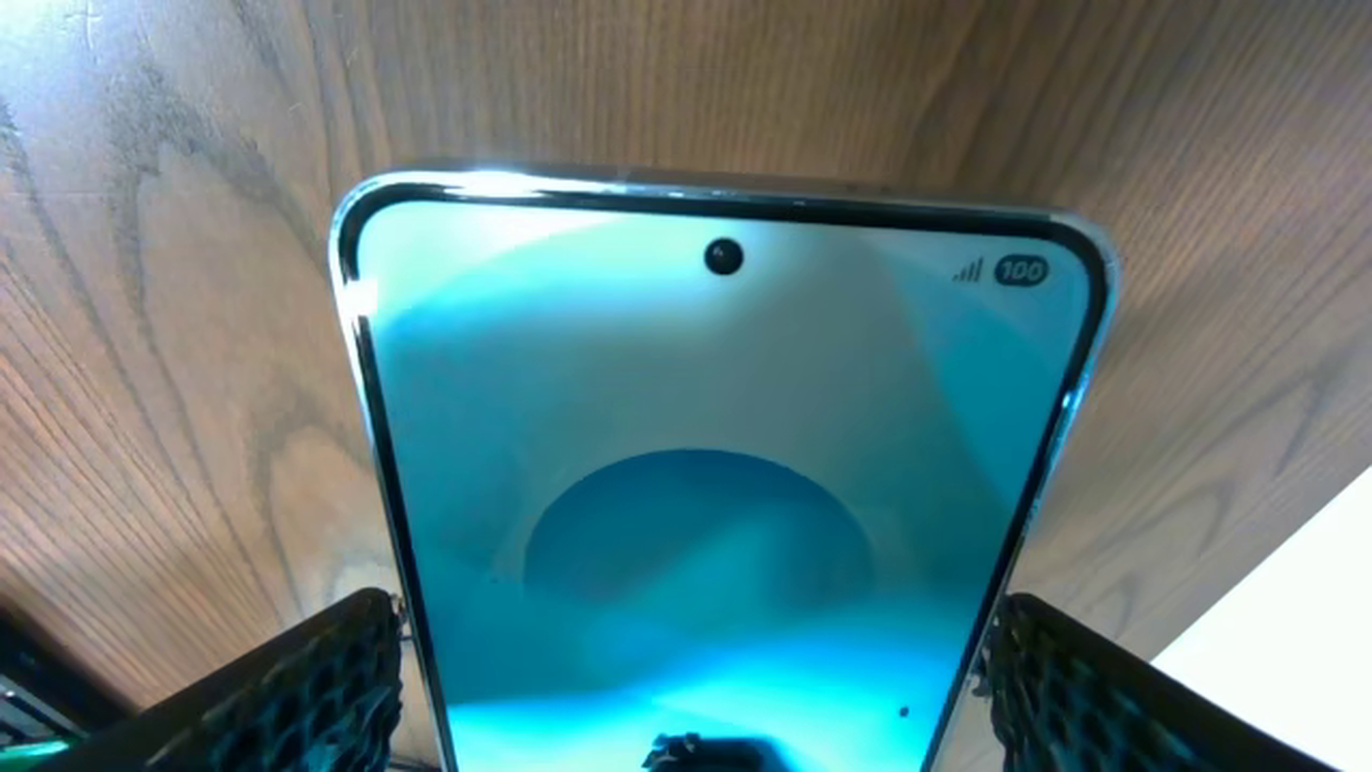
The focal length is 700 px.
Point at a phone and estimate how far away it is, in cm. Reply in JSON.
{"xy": [721, 393], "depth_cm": 7.3}
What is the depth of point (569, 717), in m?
0.098
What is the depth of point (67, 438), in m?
0.255
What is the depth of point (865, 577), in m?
0.086
